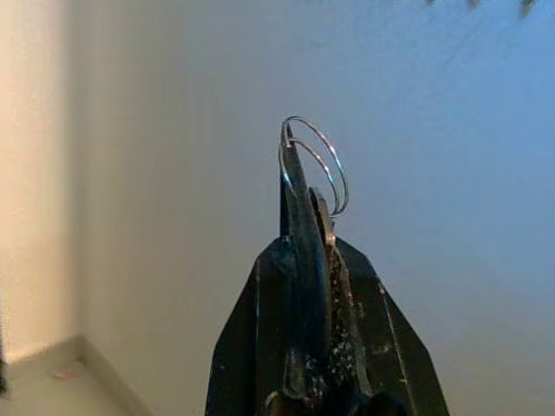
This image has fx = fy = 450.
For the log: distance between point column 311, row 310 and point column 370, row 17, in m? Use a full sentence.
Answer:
From point column 311, row 310 to point column 370, row 17 it is 0.485 m.
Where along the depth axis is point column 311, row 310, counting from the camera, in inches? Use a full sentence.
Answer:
From where the picture was taken, point column 311, row 310 is about 2.9 in away.
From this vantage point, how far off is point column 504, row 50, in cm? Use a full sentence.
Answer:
The distance between the lens and point column 504, row 50 is 42.0 cm.
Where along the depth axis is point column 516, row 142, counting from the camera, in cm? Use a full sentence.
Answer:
The range from the camera to point column 516, row 142 is 43.0 cm.
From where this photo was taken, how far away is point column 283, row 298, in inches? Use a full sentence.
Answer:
The z-distance from the camera to point column 283, row 298 is 3.1 in.
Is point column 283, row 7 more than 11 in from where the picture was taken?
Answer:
Yes.
